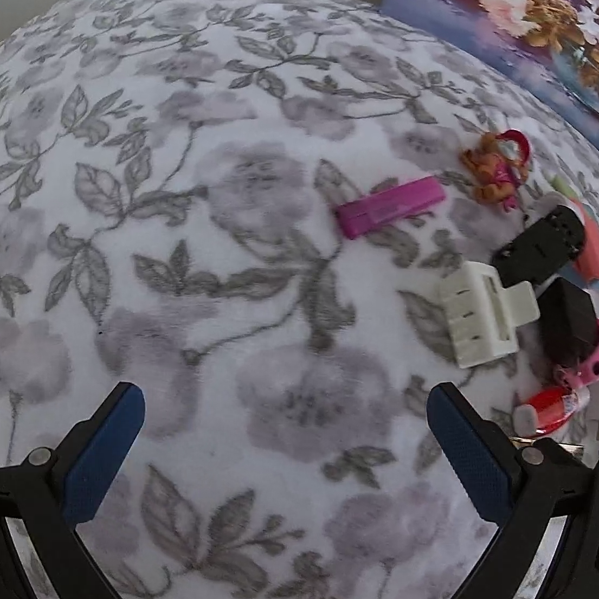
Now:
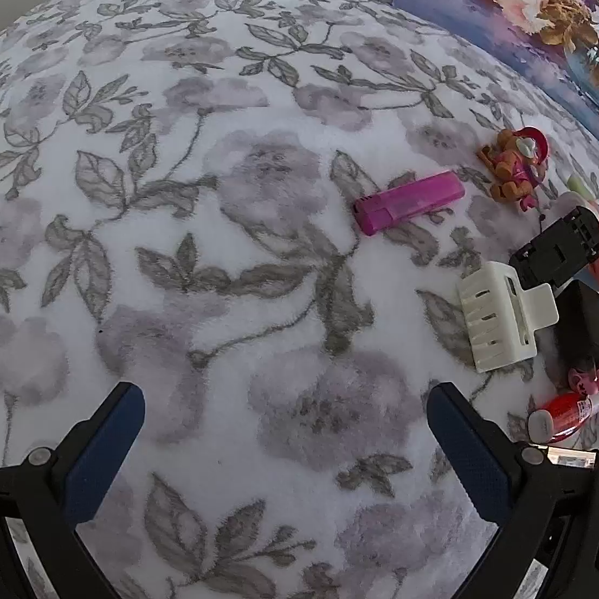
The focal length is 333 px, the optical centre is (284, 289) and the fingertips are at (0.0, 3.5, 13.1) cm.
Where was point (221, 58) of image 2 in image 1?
[211, 71]
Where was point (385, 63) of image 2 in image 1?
[370, 71]
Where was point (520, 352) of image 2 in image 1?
[499, 347]
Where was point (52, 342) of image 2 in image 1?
[55, 343]
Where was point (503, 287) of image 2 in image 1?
[482, 285]
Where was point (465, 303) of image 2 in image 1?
[446, 302]
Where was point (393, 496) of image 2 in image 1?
[378, 487]
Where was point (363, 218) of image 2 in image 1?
[346, 223]
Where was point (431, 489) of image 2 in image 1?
[415, 481]
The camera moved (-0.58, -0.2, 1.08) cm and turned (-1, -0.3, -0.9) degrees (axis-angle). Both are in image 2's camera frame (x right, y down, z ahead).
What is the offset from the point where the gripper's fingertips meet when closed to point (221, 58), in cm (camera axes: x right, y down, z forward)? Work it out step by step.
In image 1: (211, 71)
Lens distortion: too large to triangulate
Estimated depth ≈ 20.8 cm
Right of the camera ≈ -4.8 cm
Down from the camera ≈ -17.8 cm
Offset = (right, down, depth) − fingertips = (-4.8, -17.8, 20.8) − (0.0, 3.5, 13.1) = (-4.8, -21.3, 7.7) cm
Between the fingers? no
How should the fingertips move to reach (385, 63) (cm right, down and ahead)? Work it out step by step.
In image 1: (370, 71)
Lens distortion: too large to triangulate
Estimated depth ≈ 23.2 cm
Right of the camera ≈ 8.9 cm
Down from the camera ≈ -19.8 cm
Offset = (right, down, depth) − fingertips = (8.9, -19.8, 23.2) − (0.0, 3.5, 13.1) = (8.9, -23.3, 10.1) cm
Between the fingers? no
